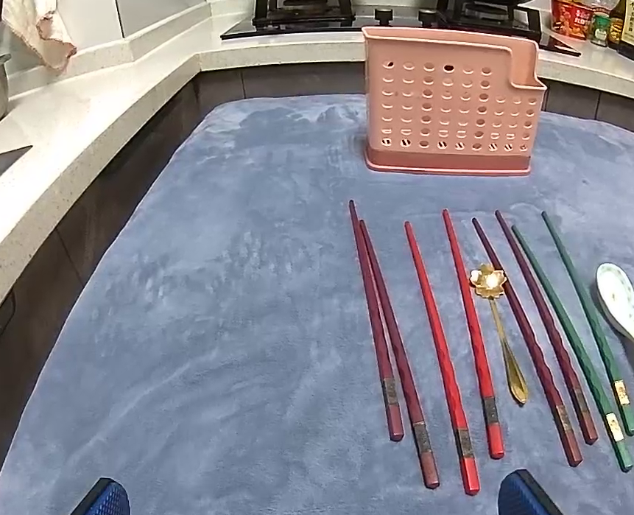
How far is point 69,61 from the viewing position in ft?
2.544

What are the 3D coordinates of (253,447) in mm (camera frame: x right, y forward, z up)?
(-37, 242, -108)

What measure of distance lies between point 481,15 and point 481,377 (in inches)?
39.50

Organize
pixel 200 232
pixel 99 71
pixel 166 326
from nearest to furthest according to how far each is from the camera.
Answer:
pixel 166 326
pixel 200 232
pixel 99 71

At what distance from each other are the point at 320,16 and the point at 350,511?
101.1 cm

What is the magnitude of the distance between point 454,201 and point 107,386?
344 mm

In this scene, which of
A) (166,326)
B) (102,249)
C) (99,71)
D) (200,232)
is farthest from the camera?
(99,71)

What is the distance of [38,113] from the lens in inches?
24.79

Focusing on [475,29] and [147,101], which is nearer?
[147,101]

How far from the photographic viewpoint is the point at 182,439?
24.8 cm

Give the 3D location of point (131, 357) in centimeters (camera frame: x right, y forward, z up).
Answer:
(-13.3, 29.9, -6.8)

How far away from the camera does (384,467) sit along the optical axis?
0.748 ft

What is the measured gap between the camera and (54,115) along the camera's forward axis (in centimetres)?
59.2

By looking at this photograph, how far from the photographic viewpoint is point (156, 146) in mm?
651

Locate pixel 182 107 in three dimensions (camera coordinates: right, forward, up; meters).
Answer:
(-0.229, 0.744, 0.271)

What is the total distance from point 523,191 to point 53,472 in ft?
1.595

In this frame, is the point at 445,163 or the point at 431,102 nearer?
the point at 431,102

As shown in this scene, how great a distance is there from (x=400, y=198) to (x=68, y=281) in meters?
0.358

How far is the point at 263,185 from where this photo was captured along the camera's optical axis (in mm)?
465

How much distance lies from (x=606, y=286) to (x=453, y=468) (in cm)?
20.5

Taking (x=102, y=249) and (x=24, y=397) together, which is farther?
(x=102, y=249)

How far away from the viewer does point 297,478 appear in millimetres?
226

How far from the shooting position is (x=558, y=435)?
0.232 metres
